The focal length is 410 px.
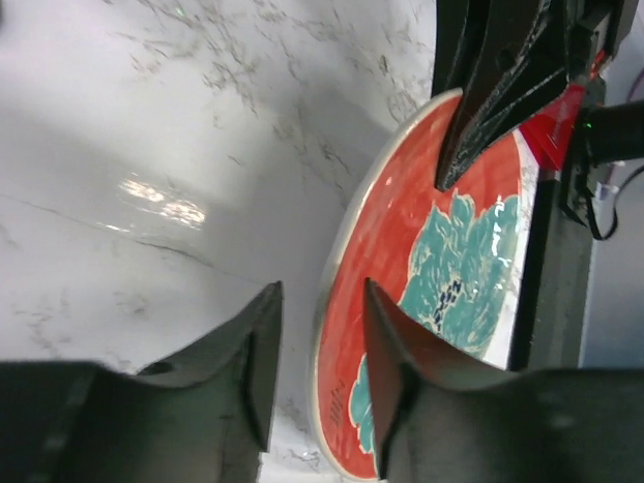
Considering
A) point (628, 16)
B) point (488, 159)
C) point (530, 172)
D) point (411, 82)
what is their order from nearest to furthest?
point (628, 16), point (488, 159), point (411, 82), point (530, 172)

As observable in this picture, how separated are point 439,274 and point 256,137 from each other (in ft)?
0.446

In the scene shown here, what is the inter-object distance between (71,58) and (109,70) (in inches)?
0.51

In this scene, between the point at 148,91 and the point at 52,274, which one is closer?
the point at 52,274

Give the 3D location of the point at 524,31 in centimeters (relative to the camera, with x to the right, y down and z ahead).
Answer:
(7.5, -7.8, 14.7)

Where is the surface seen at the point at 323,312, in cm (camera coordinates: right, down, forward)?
(0.1, 2.6, 14.8)

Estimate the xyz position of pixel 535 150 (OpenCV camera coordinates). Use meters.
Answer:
(0.211, -0.090, 0.395)

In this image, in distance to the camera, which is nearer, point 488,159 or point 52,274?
point 52,274

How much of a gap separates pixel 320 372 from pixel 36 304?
0.108m

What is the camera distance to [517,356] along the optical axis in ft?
1.243

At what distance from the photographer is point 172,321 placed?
7.00 inches

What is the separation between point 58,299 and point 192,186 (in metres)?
0.069

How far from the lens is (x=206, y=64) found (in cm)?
18.9

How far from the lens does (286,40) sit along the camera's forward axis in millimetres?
217

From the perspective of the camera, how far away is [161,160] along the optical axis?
175 millimetres

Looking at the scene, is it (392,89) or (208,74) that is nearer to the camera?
(208,74)

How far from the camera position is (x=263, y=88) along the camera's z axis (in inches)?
8.17

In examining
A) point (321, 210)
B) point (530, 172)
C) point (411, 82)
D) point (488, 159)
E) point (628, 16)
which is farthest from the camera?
point (530, 172)

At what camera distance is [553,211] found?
42.0 centimetres

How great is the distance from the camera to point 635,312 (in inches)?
23.33

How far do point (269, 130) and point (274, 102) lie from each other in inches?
0.62

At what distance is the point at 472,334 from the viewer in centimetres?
29.0

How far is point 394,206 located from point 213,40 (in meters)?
0.116
